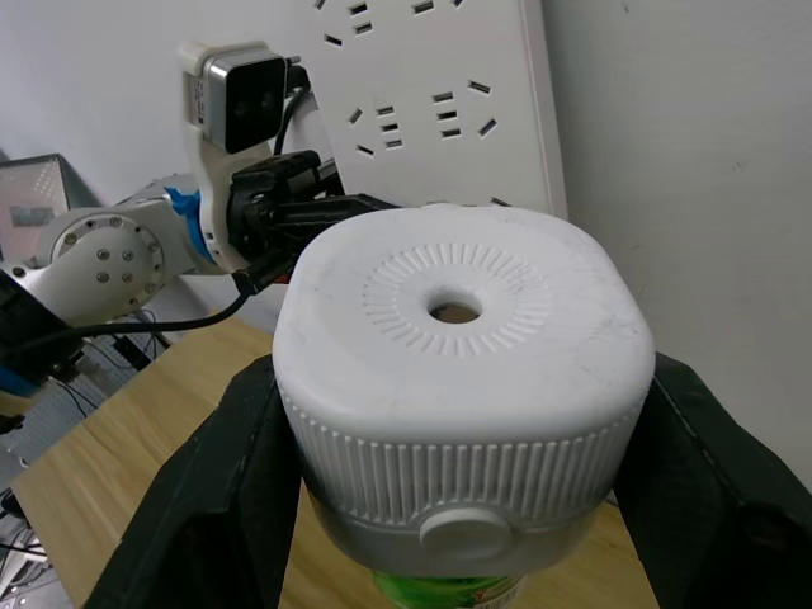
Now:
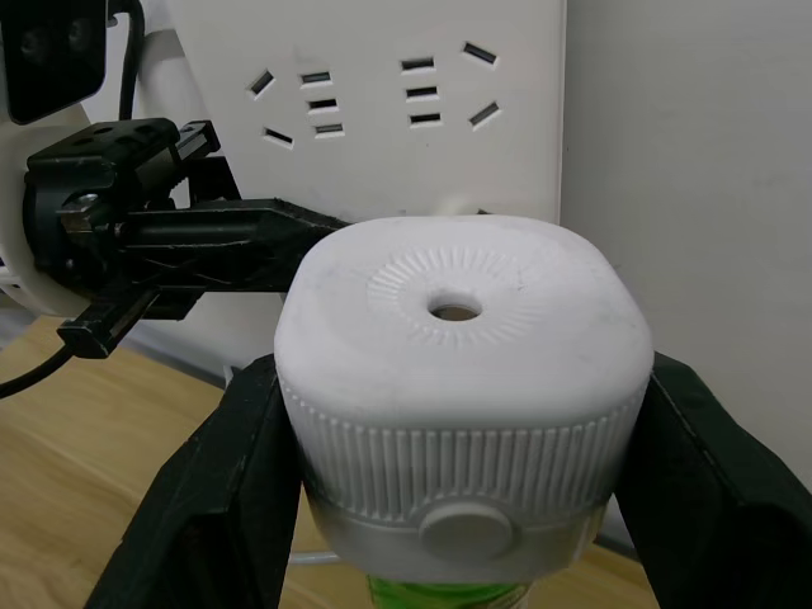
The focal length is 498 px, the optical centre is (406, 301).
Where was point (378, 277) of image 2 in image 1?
moved
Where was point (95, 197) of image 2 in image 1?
[263, 196]
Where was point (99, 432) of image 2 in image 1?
hidden
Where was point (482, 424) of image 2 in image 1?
moved
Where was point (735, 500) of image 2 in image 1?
on the gripper
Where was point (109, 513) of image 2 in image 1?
hidden
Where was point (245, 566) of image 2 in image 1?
on the gripper
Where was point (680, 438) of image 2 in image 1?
on the gripper
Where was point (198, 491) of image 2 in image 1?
on the gripper
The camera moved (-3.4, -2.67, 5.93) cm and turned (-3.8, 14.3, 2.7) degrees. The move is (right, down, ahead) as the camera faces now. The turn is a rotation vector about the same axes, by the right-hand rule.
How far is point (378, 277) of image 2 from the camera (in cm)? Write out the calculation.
Match in image 1: it moved, so can't triangulate
Depth: about 8.4 cm
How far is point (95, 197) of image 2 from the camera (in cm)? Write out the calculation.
Match in image 1: (263, 196)
Lens distortion: small
Without the rotation = (263, 196) rotated by (3.8, -14.3, -2.7) degrees = (104, 157)
Parallax in y = 157 - 197 = -40 px
Pixels from centre = 157 - 301 = -144 px
Depth = (focal length * move down - pixels from centre * move ahead) / parallax = (498 * (-2.67) - (-144) * 5.93) / (-40) = (-1329.66 - (-853.92)) / (-40) = -475.74 / (-40) = 11.9 cm
